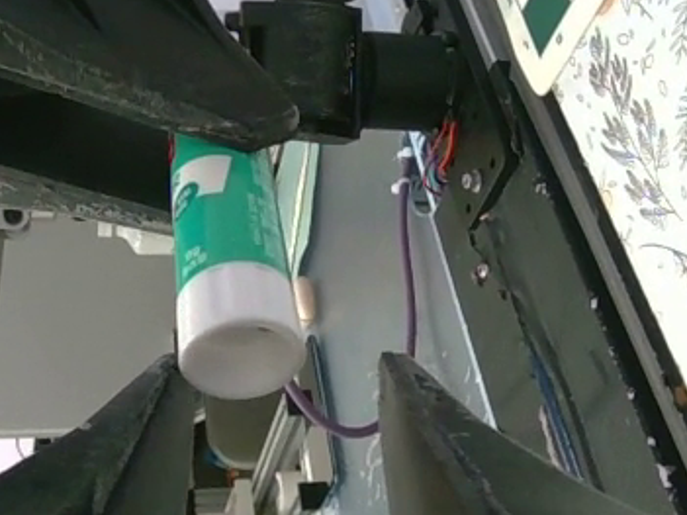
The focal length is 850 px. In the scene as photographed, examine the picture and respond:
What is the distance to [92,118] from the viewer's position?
0.604 ft

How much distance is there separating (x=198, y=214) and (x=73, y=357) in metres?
2.400

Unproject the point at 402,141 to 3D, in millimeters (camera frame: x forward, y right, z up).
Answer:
(655, 44, 88)

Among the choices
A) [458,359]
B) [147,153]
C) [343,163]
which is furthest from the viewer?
[343,163]

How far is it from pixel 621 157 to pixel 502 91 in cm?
11.8

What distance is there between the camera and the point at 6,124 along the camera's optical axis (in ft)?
0.580

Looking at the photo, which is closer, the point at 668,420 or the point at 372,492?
the point at 668,420

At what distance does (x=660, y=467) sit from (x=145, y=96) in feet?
0.975

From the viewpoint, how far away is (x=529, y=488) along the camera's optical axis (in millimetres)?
84

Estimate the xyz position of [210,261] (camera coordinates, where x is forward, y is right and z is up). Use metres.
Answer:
(0.135, -0.021, -0.001)

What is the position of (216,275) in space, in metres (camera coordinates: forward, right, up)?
(0.132, -0.020, -0.003)

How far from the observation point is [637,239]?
1.260 ft

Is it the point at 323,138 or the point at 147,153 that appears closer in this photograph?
the point at 147,153

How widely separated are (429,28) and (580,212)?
217 mm

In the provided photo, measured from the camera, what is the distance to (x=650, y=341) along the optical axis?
378 mm

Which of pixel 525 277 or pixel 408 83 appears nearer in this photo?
pixel 525 277

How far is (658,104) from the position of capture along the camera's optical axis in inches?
14.63

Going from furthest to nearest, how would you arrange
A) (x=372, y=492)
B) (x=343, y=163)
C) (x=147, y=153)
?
1. (x=343, y=163)
2. (x=372, y=492)
3. (x=147, y=153)

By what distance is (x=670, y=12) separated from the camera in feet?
1.197

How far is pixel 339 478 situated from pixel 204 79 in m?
0.694

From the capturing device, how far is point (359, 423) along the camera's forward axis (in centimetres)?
75.7

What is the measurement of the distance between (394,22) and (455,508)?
2.105 feet

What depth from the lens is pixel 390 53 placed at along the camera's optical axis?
0.529 metres
